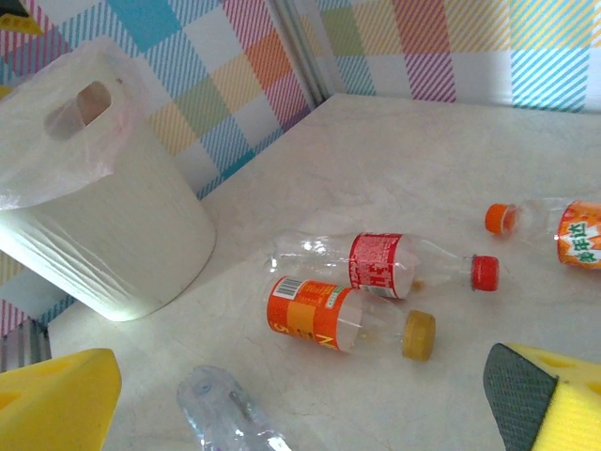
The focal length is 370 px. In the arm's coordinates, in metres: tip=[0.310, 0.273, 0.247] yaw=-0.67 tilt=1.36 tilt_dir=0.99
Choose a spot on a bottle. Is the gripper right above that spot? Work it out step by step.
Bottle: pixel (391, 265)
Where the gripper would land: below the picture
Gap right in the picture ≈ 0.020 m
Gap up in the picture ≈ 0.187 m
Picture right, in the arm's axes = (cos(yaw), sin(yaw)) = (cos(-0.67), sin(-0.67)) = (0.784, -0.621)
Picture up, in the arm's axes = (-sin(yaw), cos(yaw)) = (0.621, 0.784)
Move = gap right × picture right + gap up × picture up = 0.020 × (0.784, -0.621) + 0.187 × (0.621, 0.784) = (0.132, 0.134) m
Goal = tip + move = (0.310, 0.273) + (0.132, 0.134) = (0.442, 0.407) m
Distance to move = √(0.132² + 0.134²) = 0.188 m
Lined up (within 0.02 m)? 0.188 ≥ 0.02, so no
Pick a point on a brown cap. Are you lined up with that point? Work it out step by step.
Brown cap: pixel (420, 328)
Where the gripper would land: below the picture
Gap right in the picture ≈ 0.028 m
Gap up in the picture ≈ 0.128 m
Picture right, in the arm's axes = (cos(yaw), sin(yaw)) = (cos(-0.67), sin(-0.67)) = (0.784, -0.621)
Picture up, in the arm's axes = (-sin(yaw), cos(yaw)) = (0.621, 0.784)
Move = gap right × picture right + gap up × picture up = 0.028 × (0.784, -0.621) + 0.128 × (0.621, 0.784) = (0.101, 0.083) m
Goal = tip + move = (0.310, 0.273) + (0.101, 0.083) = (0.411, 0.356) m
Distance to move = √(0.101² + 0.083²) = 0.131 m
Lined up (within 0.02 m)? 0.131 ≥ 0.02, so no
